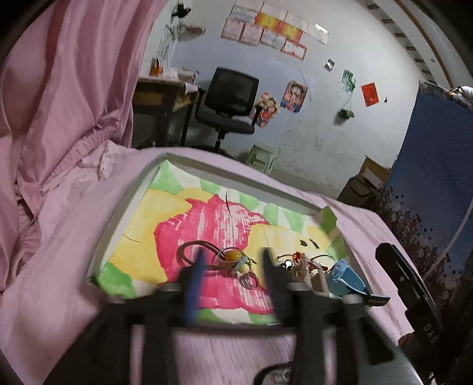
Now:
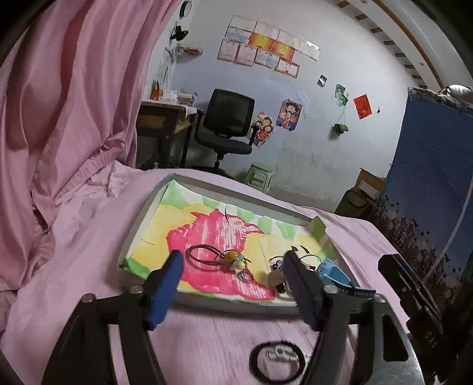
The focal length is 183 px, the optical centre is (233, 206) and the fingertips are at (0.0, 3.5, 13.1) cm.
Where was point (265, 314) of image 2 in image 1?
[272, 329]
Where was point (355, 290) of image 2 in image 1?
[370, 298]
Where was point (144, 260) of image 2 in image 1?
[125, 264]
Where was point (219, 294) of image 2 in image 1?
[218, 310]
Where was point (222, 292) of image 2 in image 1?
[221, 306]
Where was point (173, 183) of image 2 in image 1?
[166, 163]
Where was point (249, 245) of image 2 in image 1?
[253, 240]
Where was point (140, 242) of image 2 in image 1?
[121, 240]
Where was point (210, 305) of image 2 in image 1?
[205, 323]
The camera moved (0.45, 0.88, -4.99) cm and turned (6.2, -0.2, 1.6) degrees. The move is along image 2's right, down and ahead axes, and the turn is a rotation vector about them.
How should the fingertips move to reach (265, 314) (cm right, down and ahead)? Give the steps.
In image 1: (272, 329)
Lens distortion: too large to triangulate
Estimated depth ~ 17.7 cm
Right of the camera ~ 3.5 cm
Down from the camera ~ 12.1 cm
Offset = (right, down, depth) - fingertips = (3.5, 12.1, 17.7) - (0.0, 3.5, 13.1) = (3.5, 8.6, 4.6) cm
Between the fingers? no
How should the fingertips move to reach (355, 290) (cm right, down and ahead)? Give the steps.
In image 1: (370, 298)
Lens distortion: too large to triangulate
Estimated depth ~ 20.1 cm
Right of the camera ~ 17.8 cm
Down from the camera ~ 12.3 cm
Offset = (right, down, depth) - fingertips = (17.8, 12.3, 20.1) - (0.0, 3.5, 13.1) = (17.8, 8.8, 7.0) cm
Between the fingers? no
